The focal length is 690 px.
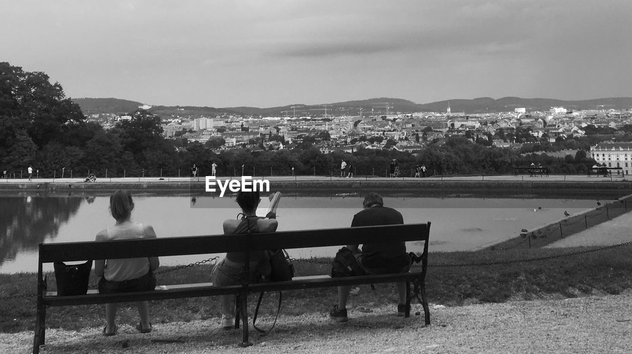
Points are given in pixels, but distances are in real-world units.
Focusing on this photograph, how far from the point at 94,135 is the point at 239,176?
45.6 ft

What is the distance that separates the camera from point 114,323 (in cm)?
467

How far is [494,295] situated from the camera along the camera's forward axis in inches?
226

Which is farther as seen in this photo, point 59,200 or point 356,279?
point 59,200

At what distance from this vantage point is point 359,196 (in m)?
31.2

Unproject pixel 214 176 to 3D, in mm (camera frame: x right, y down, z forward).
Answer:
(-5859, -33, 39659)

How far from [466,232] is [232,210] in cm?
982

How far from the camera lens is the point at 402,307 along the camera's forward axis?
506 centimetres

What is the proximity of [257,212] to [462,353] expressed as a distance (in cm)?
234

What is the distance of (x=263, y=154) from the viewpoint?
1888 inches

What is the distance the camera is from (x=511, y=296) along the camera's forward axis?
18.9ft

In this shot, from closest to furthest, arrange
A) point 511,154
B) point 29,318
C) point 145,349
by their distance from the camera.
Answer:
point 145,349
point 29,318
point 511,154

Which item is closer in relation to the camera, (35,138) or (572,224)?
(572,224)

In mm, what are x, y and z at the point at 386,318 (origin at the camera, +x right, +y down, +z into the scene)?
(510, 1018, 4952)

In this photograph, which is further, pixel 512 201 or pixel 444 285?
pixel 512 201

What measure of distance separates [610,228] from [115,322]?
12129mm

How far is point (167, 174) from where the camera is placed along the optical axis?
1834 inches

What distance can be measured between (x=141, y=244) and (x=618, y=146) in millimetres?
71646

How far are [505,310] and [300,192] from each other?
2869 centimetres

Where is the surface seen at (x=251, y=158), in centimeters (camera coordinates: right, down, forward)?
(-433, -123, 4579)

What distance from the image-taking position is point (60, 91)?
49.4 m

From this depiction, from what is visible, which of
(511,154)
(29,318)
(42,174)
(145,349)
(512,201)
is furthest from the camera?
(511,154)

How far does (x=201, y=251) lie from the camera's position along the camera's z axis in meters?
4.28
